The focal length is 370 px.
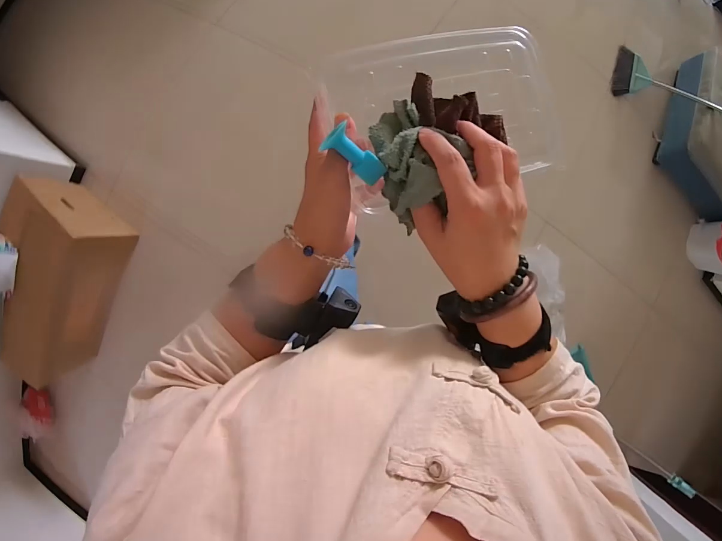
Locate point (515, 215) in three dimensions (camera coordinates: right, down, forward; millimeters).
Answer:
(116, -41, 256)

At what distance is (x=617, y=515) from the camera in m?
0.164

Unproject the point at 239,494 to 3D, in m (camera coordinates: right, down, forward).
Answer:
(-0.067, 0.118, 0.159)

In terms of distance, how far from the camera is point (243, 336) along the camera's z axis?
0.986ft

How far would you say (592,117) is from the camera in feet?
3.941

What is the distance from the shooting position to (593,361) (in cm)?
135.6

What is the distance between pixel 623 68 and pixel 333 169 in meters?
1.580

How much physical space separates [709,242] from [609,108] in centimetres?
82.2

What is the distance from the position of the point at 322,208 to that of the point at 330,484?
19.4cm

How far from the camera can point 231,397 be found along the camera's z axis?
0.720 ft

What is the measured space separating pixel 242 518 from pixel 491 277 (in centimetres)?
23.3

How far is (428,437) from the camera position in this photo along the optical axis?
210mm

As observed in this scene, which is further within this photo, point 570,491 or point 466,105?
point 466,105

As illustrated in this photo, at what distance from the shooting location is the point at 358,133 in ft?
0.906

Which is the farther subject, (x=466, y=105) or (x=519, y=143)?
(x=519, y=143)

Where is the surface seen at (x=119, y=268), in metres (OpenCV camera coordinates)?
(-0.854, 0.003, 1.089)

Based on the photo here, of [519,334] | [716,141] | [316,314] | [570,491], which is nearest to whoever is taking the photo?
[570,491]

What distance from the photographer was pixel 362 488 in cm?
17.6

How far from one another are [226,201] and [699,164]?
1.923m

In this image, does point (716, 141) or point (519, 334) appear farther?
point (716, 141)

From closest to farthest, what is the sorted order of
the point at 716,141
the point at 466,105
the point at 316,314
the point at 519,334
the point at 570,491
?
1. the point at 570,491
2. the point at 466,105
3. the point at 519,334
4. the point at 316,314
5. the point at 716,141

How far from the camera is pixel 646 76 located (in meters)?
1.032

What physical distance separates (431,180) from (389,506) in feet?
0.700
